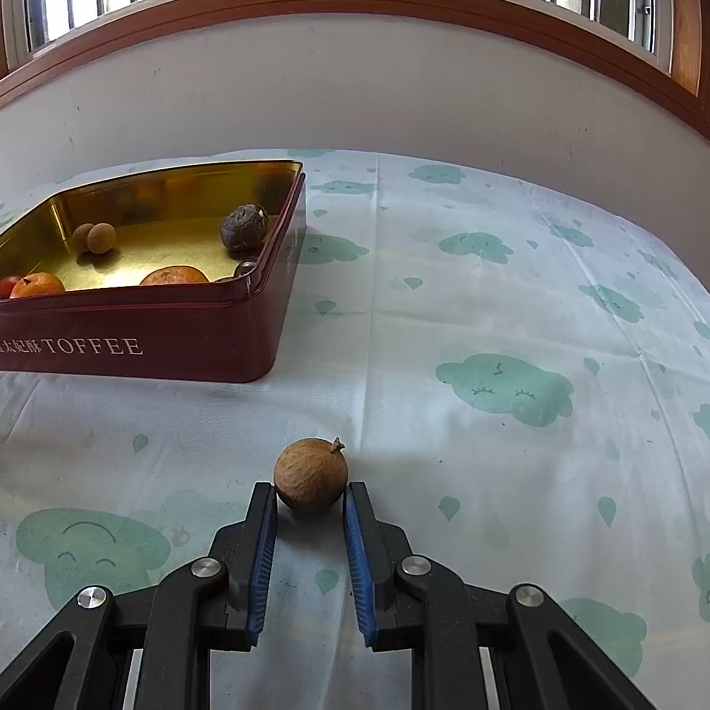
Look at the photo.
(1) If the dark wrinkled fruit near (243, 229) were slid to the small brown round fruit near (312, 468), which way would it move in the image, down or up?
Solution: down
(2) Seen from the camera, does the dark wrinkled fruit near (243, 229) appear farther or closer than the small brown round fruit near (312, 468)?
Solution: farther
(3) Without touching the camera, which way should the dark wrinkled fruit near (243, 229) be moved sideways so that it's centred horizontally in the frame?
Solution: right
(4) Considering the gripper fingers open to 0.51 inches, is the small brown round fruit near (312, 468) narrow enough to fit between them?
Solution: nope
